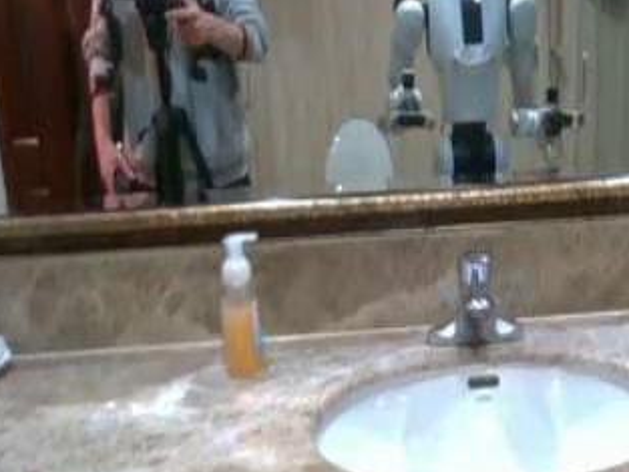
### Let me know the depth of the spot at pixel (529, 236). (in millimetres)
Depth: 876 mm.

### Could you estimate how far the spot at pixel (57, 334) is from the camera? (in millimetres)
The spot at pixel (57, 334) sits about 974 mm away.

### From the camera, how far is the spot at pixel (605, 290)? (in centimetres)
The depth is 88.3 cm.

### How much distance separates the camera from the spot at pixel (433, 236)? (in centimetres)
The spot at pixel (433, 236) sits about 88.5 cm away.

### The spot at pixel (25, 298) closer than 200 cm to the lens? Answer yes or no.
yes

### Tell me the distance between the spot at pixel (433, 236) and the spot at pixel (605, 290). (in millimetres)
I get 263 mm.

